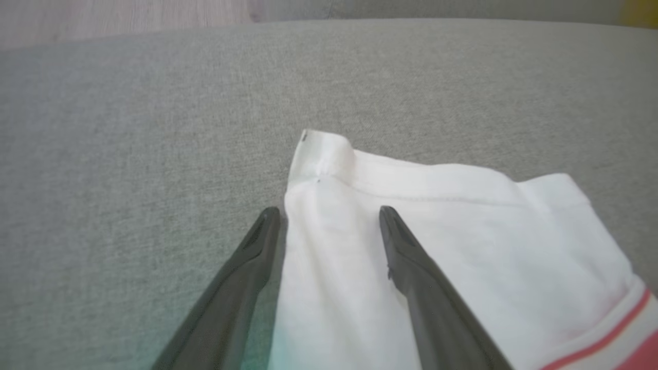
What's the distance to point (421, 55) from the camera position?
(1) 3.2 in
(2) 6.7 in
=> 2
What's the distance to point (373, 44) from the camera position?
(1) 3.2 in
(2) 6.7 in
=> 2
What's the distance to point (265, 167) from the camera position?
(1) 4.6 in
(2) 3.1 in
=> 1
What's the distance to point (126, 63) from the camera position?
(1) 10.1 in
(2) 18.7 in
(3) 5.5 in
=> 3
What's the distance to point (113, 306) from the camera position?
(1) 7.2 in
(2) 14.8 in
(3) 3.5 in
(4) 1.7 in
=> 3
